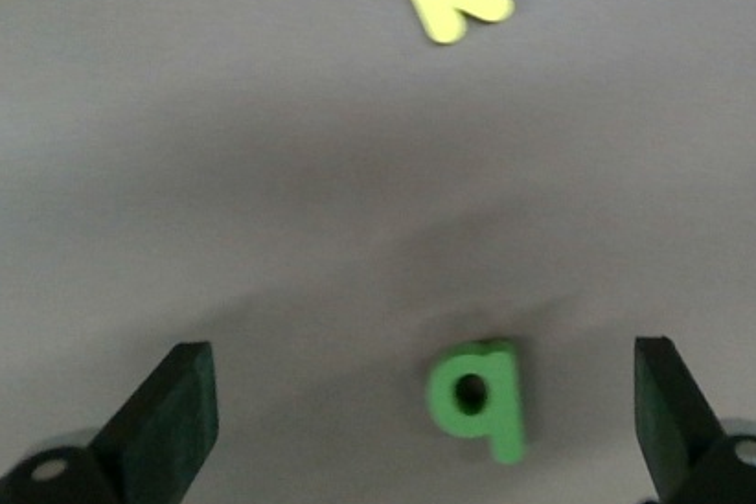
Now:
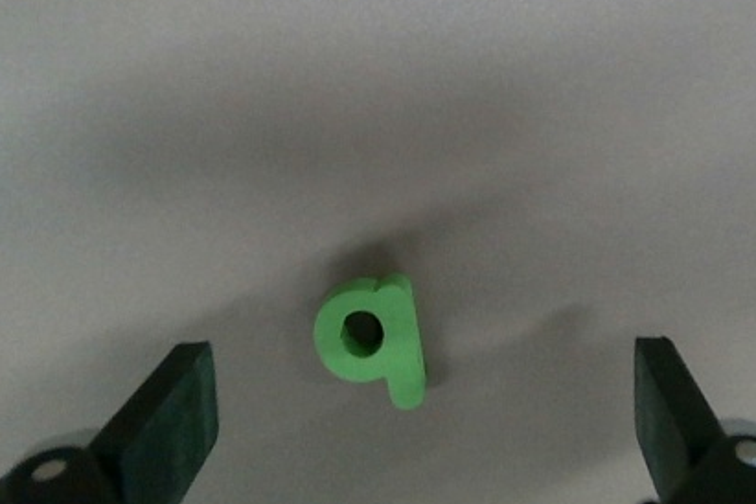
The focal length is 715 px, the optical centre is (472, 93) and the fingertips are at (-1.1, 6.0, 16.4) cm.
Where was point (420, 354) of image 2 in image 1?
[521, 413]
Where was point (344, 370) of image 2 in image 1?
[452, 427]
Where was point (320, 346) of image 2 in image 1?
[431, 404]
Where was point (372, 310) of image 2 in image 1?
[481, 373]
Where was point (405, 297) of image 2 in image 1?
[510, 361]
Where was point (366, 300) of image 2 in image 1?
[476, 364]
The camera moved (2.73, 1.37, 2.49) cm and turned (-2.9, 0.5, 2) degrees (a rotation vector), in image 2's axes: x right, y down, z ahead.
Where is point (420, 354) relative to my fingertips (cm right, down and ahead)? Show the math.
Same point in image 1: (521, 413)
Lens distortion: small
With the camera's turn undone = (521, 413) rotated by (2.9, -0.5, -2) degrees = (524, 369)
Disparity in x = 524 − 420 = 104 px
Pixels from centre = 524 − 472 = 52 px
Depth = (focal length × move right − pixels from centre × move ahead) / disparity = (715 × 2.73 − 52 × 2.49) / 104 = (1951.95 − 129.48) / 104 = 1822.47 / 104 = 17.5 cm
Right of the camera = (x − centre x) × depth / focal length = (420 − 472) × 17.5 / 715 = -1.3 cm
Down from the camera = (y − centre y) × depth / focal length = (354 − 93) × 17.5 / 715 = 6.4 cm
Offset = (right, down, depth) − fingertips = (-1.3, 6.4, 17.5) − (-1.1, 6.0, 16.4) = (-0.2, 0.4, 1.1) cm
Between the fingers? maybe
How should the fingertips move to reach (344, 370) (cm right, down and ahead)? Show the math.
Same point in image 1: (452, 427)
Lens distortion: small
With the camera's turn undone = (452, 427) rotated by (2.9, -0.5, -2) degrees = (457, 385)
Disparity in x = 457 − 344 = 113 px
Pixels from centre = 457 − 472 = -15 px
Depth = (focal length × move right − pixels from centre × move ahead) / disparity = (715 × 2.73 − (-15) × 2.49) / 113 = (1951.95 − (-37.35)) / 113 = 1989.3 / 113 = 17.6 cm
Right of the camera = (x − centre x) × depth / focal length = (344 − 472) × 17.6 / 715 = -3.2 cm
Down from the camera = (y − centre y) × depth / focal length = (370 − 93) × 17.6 / 715 = 6.8 cm
Offset = (right, down, depth) − fingertips = (-3.2, 6.8, 17.6) − (-1.1, 6.0, 16.4) = (-2.1, 0.8, 1.2) cm
Between the fingers? maybe
